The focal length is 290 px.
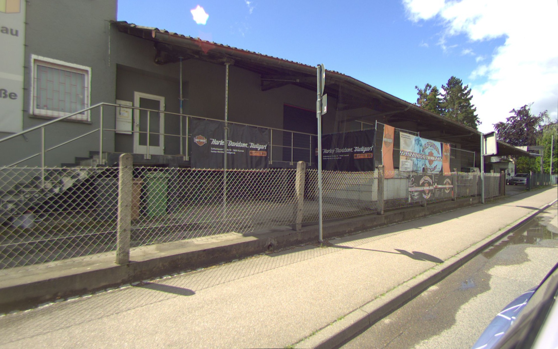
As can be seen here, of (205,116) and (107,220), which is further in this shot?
(205,116)

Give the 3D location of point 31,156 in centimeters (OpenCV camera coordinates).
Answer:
(-470, -27, 556)

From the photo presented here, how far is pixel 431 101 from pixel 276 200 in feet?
216

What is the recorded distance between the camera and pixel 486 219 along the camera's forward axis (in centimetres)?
883

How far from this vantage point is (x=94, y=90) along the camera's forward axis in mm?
7740

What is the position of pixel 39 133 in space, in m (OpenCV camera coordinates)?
(-5.68, -0.88, 6.96)

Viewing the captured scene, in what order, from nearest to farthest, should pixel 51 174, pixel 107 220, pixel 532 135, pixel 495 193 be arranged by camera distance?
pixel 107 220
pixel 51 174
pixel 495 193
pixel 532 135

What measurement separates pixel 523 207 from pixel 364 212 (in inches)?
360

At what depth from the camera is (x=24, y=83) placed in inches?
267

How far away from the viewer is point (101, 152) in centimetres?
687

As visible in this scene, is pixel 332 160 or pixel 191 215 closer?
pixel 191 215

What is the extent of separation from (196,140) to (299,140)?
6.40m

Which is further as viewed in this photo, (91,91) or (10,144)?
(91,91)

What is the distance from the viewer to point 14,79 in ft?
21.9

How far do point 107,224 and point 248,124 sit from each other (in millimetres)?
4746

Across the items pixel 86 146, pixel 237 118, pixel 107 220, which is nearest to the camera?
pixel 107 220

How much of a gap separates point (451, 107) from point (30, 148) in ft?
285

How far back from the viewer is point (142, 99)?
34.3 ft

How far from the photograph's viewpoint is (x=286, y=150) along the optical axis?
12800 mm

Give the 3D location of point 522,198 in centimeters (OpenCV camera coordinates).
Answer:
(1449, 155, 1687)

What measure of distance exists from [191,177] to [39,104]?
433 cm

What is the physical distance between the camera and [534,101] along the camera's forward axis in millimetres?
64142

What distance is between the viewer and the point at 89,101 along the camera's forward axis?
7.67 metres
